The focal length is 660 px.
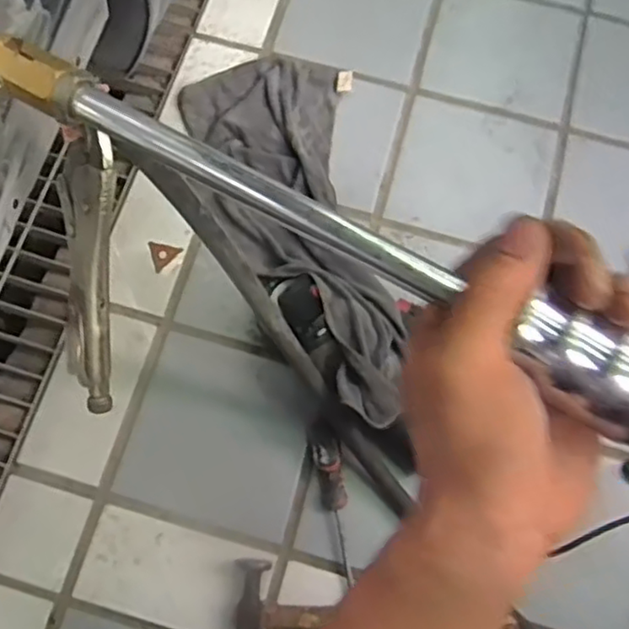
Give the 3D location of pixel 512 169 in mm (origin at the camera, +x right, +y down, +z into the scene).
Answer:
(264, -194, 906)

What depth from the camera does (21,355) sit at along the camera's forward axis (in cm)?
77.2

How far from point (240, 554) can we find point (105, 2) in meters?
0.537

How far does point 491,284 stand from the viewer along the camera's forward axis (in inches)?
9.34

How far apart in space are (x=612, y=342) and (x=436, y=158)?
28.49 inches

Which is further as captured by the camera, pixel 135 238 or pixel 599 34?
pixel 599 34

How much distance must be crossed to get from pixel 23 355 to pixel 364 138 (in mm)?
527

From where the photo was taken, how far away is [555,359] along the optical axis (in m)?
0.253

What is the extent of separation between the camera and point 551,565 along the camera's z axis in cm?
73.5

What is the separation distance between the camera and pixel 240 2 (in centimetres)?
97.4

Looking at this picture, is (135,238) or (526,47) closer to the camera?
(135,238)

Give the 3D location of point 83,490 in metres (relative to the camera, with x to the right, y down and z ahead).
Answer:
(-0.257, 0.196, 0.711)

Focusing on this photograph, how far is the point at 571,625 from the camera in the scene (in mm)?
711

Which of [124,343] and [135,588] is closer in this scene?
[135,588]

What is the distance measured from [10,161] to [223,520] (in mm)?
442

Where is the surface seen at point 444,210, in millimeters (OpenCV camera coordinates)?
(182, -146, 942)

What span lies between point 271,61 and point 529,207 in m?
0.405

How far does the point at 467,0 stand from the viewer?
0.981 metres

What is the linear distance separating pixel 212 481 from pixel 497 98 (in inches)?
26.99

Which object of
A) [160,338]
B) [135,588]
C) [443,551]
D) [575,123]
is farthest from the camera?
[575,123]

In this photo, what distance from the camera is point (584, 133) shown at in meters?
0.924

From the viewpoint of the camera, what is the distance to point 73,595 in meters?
0.666

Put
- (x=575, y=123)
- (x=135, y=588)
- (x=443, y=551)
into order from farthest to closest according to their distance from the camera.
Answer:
(x=575, y=123) > (x=135, y=588) > (x=443, y=551)
